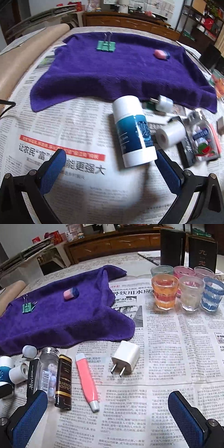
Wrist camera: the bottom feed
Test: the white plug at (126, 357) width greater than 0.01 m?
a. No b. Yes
b.
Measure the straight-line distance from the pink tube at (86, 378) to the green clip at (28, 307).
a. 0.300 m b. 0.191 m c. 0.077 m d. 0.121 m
a.
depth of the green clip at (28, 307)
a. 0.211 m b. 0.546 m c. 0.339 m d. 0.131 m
c.
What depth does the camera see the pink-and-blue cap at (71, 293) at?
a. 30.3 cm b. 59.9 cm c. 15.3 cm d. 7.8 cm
a.
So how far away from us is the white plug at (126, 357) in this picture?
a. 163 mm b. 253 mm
a.
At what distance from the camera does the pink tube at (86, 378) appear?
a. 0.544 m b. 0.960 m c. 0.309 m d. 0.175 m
d.
